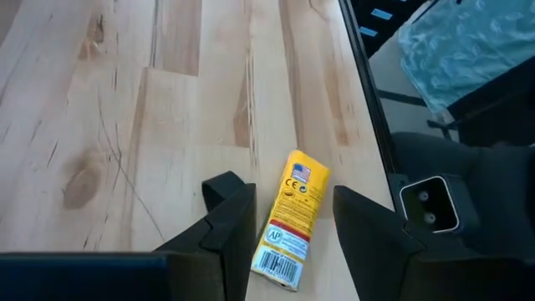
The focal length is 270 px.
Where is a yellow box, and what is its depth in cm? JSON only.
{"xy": [291, 219], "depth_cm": 19.0}
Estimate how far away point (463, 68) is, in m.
1.702
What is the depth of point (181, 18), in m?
0.254
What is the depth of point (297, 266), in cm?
17.9
